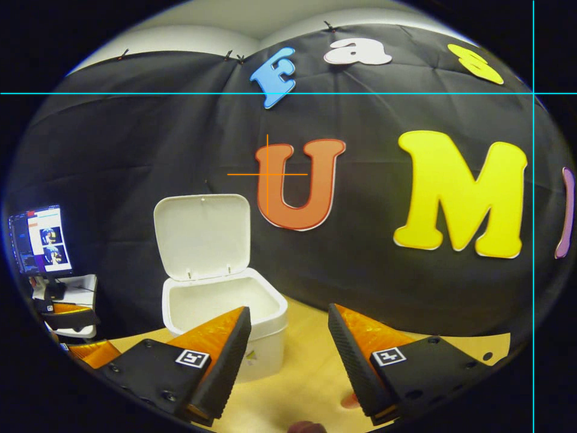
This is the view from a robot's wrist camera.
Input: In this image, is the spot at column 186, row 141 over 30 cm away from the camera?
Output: Yes
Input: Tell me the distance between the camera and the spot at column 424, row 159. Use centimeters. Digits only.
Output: 33.8
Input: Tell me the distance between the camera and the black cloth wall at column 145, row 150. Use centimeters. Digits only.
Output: 62.6
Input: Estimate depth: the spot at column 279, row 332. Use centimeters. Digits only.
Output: 27.5
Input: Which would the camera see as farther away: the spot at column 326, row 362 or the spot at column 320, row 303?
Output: spot at column 320, row 303
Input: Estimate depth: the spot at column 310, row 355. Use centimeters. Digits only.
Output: 39.3
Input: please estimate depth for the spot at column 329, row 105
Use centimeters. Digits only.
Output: 45.7
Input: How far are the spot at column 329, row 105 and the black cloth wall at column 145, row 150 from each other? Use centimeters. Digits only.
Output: 76.0
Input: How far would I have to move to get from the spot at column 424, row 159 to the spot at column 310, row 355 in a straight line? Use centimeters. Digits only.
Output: 62.6
